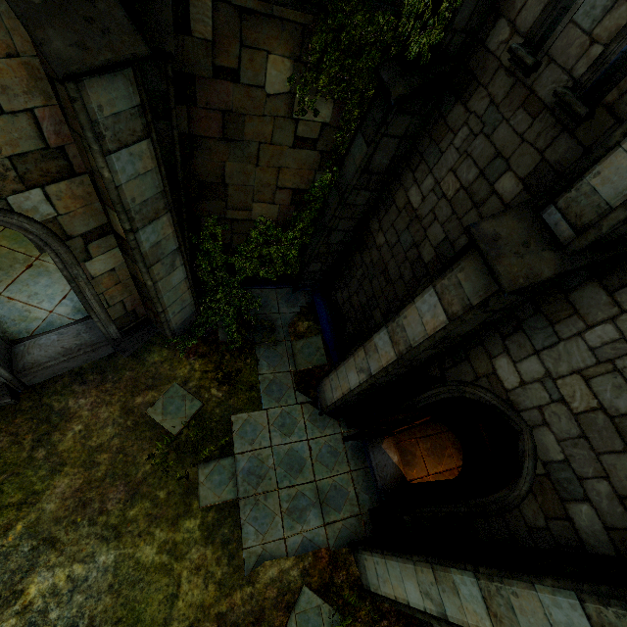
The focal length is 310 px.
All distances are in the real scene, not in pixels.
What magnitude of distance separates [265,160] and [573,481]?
21.5ft

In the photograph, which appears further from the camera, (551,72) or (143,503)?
(143,503)

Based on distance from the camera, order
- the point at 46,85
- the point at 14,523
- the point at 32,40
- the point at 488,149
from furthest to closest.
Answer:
the point at 14,523
the point at 488,149
the point at 46,85
the point at 32,40

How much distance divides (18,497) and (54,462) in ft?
2.06

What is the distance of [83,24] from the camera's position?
9.84 ft

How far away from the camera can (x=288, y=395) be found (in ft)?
23.8

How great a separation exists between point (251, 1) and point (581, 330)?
572cm

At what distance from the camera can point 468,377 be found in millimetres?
4488

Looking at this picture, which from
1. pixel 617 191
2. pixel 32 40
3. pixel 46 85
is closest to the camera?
pixel 617 191

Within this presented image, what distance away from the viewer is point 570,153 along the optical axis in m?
3.27

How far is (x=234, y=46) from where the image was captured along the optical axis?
4.53 metres

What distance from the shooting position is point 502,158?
3.96 m

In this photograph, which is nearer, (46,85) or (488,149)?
(46,85)

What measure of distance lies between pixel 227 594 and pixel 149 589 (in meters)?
1.28

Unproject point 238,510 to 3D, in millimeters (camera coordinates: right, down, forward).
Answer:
(-1434, 3778, 6000)

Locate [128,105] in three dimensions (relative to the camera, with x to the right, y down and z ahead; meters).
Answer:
(-2.19, -2.47, 3.71)

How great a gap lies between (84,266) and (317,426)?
5.46 meters

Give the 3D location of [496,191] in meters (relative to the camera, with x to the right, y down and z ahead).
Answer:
(2.36, -1.58, 4.05)

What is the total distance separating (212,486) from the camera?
606cm

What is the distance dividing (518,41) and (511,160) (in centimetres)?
135

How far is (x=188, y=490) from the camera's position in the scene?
19.8 ft

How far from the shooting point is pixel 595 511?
10.3 ft

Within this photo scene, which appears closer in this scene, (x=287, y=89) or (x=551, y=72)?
(x=551, y=72)
